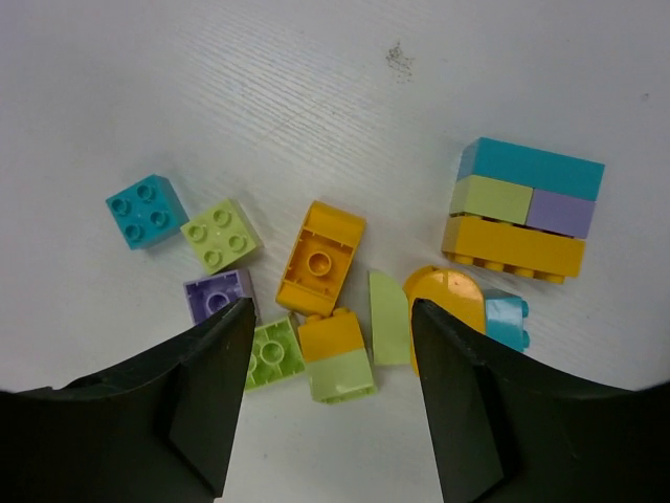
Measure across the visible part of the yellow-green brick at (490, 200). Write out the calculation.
Actual size ≈ 1.9 cm
Endpoints: (488, 217), (494, 180)
Size in pixels = √((494 - 488)² + (217 - 180)²) = 37 px
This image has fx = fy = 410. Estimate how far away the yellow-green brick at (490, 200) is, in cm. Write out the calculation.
Depth = focal length · actual size / size in pixels = 410 · 1.9 / 37 = 21.1 cm
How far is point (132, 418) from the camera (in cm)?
6.3
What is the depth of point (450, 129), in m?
0.233
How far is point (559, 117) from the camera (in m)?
0.231
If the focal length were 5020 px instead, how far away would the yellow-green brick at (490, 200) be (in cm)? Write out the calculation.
Depth = focal length · actual size / size in pixels = 5020 · 1.9 / 37 = 257.8 cm
